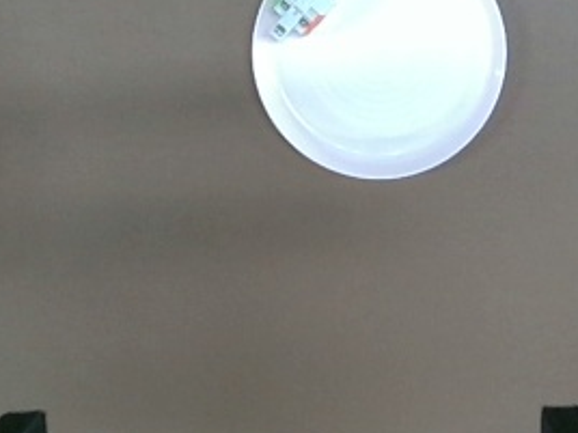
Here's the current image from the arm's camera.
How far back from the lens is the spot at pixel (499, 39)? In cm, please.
58.5 centimeters
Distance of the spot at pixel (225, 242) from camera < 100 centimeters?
Yes
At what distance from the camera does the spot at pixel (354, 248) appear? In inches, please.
25.8 inches
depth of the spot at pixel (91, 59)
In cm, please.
64.2 centimeters
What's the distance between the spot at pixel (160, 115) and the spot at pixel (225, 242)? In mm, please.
111 millimeters
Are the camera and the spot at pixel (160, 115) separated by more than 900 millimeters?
No
